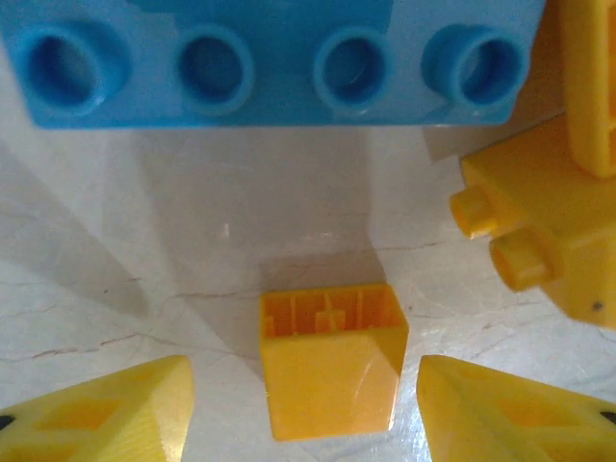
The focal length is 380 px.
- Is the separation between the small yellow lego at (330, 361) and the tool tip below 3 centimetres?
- Yes.
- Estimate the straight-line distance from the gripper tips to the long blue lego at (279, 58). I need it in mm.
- About 74 millimetres.
